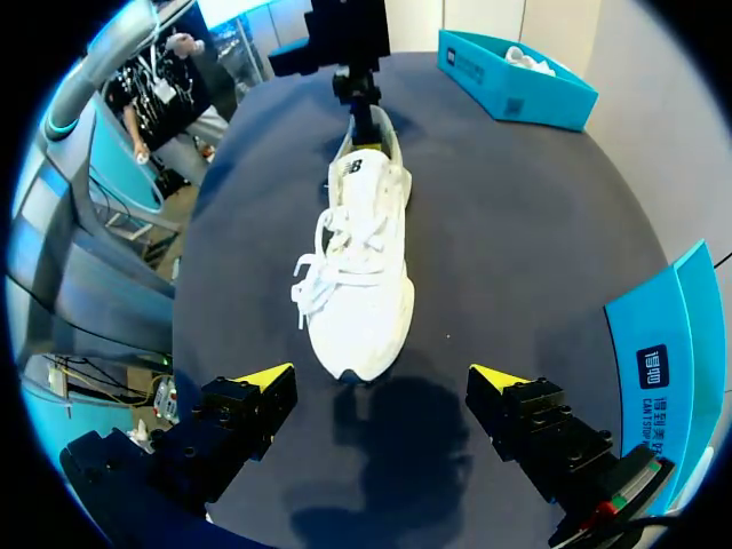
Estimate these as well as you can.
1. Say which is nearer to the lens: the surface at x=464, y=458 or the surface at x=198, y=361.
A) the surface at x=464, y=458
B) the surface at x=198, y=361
A
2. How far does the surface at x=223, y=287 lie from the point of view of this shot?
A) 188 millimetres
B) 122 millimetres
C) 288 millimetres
C
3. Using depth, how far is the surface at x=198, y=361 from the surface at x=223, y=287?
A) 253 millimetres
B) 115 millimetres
B
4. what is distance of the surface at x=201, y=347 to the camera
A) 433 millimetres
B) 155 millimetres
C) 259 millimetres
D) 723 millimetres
C
